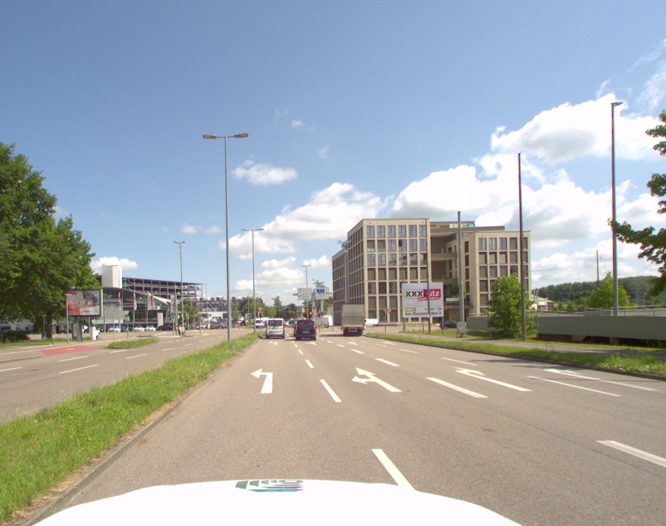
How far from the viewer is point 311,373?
1230 centimetres

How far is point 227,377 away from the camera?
36.9 ft

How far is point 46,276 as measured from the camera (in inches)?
1606

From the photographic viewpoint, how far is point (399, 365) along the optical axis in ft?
46.6

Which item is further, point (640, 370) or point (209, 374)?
point (640, 370)

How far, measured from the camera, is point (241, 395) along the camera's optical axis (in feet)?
27.6

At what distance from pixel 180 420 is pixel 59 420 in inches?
69.7

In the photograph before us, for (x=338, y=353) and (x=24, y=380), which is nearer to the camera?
(x=24, y=380)

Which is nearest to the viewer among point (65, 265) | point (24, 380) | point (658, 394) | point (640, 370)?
point (658, 394)

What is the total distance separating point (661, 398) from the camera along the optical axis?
893 centimetres

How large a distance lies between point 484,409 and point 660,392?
4705 mm

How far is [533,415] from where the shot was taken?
6.99 metres

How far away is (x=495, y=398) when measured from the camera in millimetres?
8435

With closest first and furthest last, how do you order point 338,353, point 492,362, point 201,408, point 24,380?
1. point 201,408
2. point 24,380
3. point 492,362
4. point 338,353

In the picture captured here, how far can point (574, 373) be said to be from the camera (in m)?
12.7

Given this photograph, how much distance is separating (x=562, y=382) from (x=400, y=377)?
370cm

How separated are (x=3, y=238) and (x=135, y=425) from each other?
38.7m

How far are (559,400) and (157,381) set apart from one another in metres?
7.86

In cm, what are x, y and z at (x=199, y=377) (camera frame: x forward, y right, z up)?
(976, -339, -280)

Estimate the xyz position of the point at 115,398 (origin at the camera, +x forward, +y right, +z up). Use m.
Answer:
(6.63, -3.89, -2.35)

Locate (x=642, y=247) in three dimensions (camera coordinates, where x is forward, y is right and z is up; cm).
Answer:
(1694, 1061, 36)

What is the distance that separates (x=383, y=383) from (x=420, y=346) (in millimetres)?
16292

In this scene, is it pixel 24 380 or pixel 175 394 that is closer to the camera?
pixel 175 394
